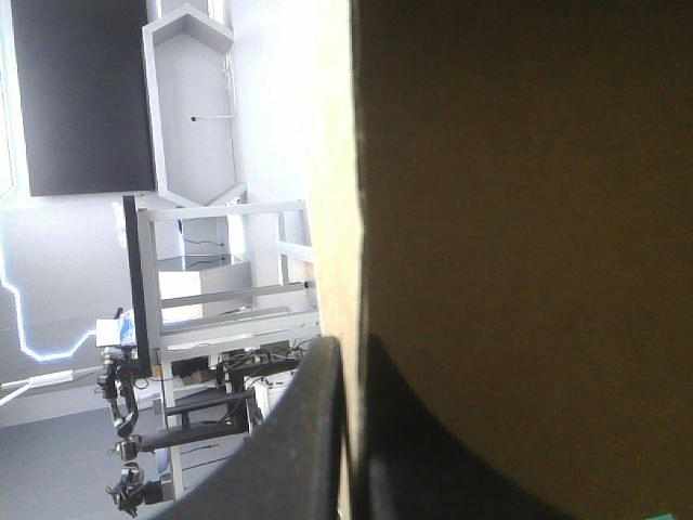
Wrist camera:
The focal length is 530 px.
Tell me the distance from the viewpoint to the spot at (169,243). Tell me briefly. The range from the camera to the spot at (169,243) is 181.2 inches.
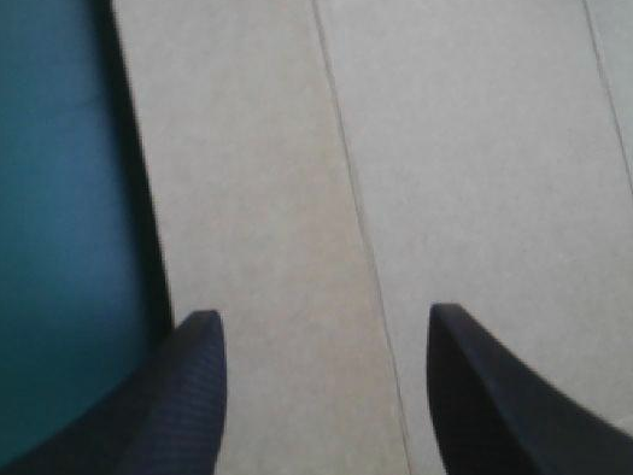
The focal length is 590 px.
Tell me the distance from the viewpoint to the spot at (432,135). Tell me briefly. The range from the camera to the spot at (432,135) is 11.2 inches.
